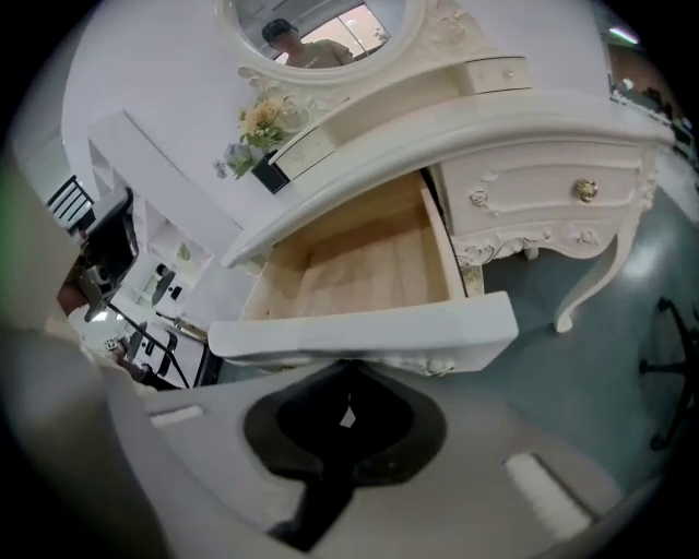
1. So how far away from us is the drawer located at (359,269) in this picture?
295 mm
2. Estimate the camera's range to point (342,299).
278 mm
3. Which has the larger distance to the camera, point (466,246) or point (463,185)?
Point (466,246)
